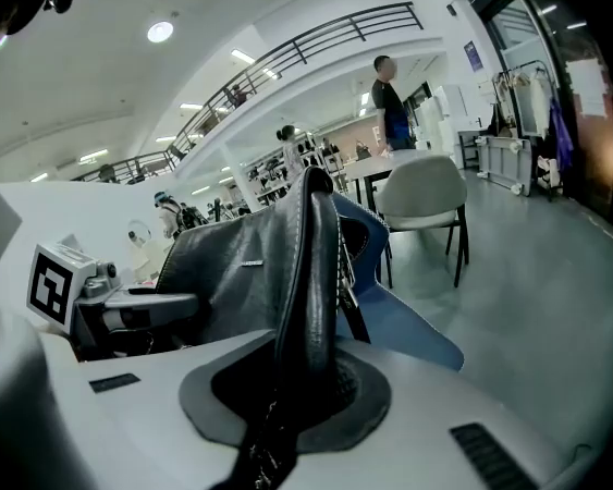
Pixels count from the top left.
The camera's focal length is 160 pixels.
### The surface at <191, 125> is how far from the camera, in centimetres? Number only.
352

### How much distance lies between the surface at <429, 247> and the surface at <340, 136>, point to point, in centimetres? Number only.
523

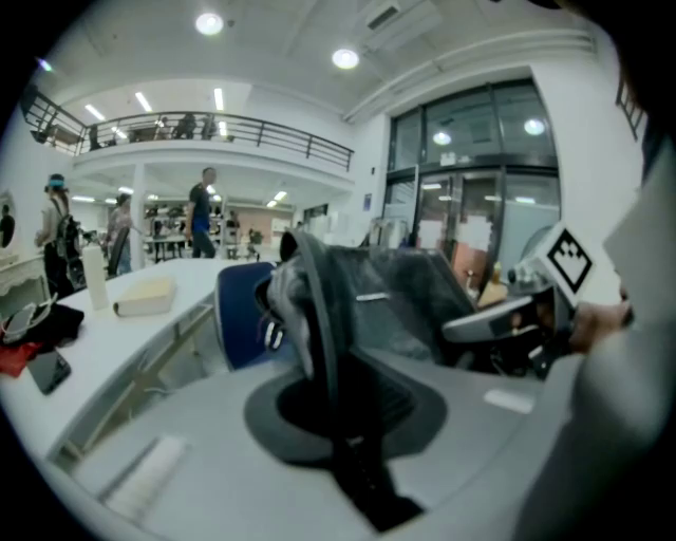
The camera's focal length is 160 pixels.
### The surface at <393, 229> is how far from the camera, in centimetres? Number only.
320

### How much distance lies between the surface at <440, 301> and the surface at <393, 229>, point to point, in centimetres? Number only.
333

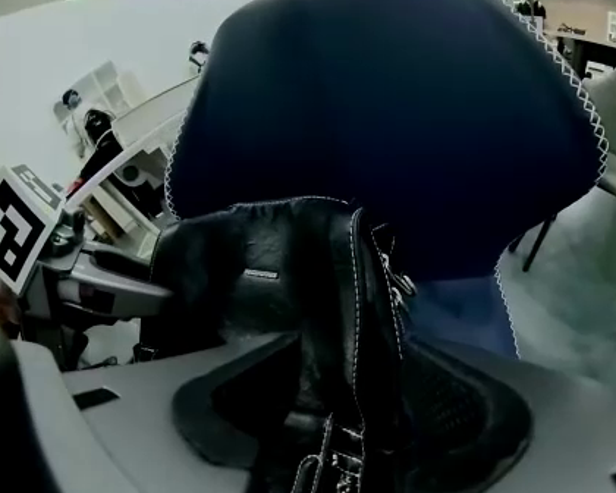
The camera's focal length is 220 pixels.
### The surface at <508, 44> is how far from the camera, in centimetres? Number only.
9

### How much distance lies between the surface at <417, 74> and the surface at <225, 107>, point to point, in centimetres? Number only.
20

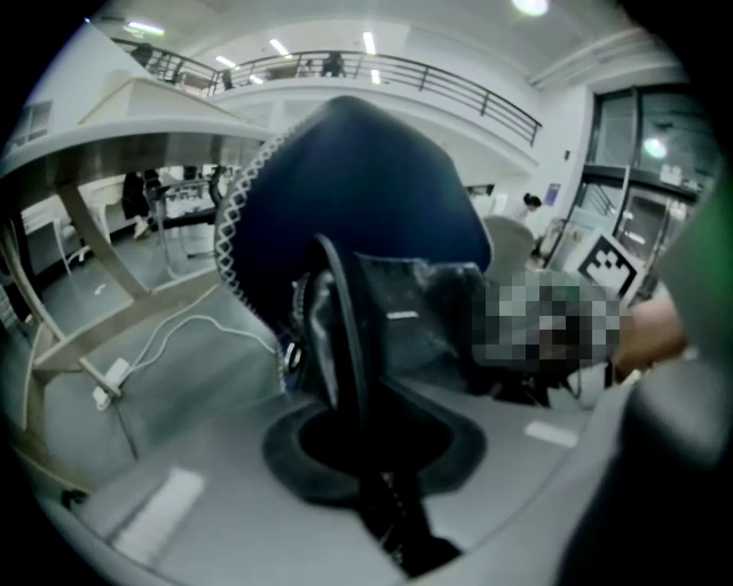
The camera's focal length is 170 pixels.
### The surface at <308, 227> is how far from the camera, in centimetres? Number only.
15

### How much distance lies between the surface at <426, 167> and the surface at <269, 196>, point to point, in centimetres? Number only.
24

